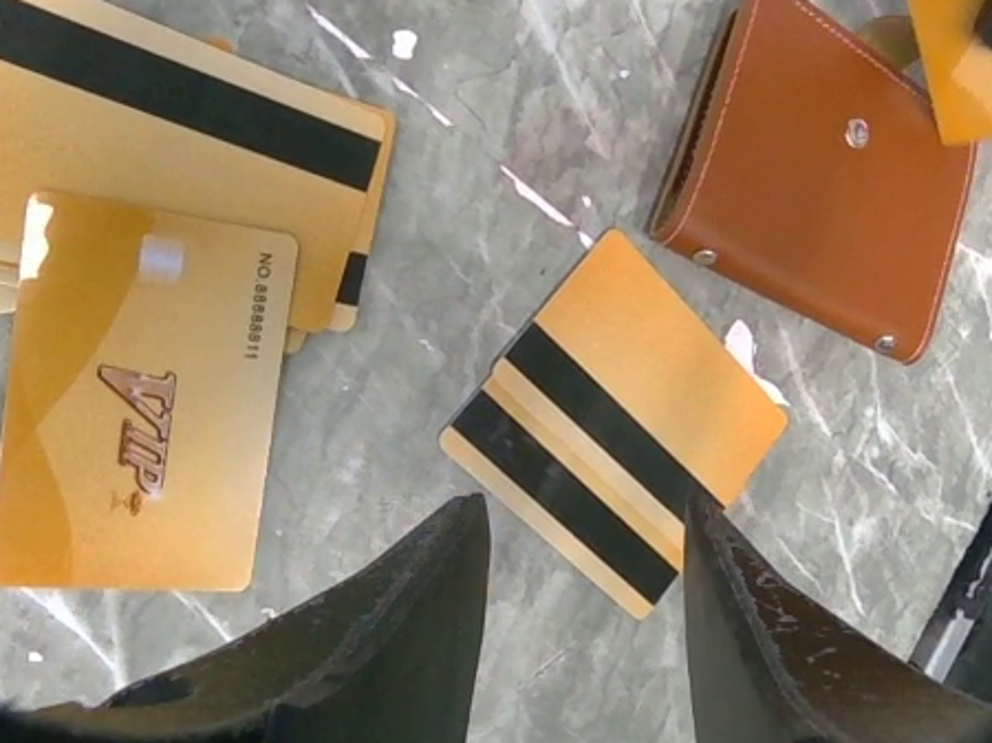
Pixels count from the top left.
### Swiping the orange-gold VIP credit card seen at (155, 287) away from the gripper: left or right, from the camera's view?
Left.

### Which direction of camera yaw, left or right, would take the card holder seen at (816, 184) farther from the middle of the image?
Left.

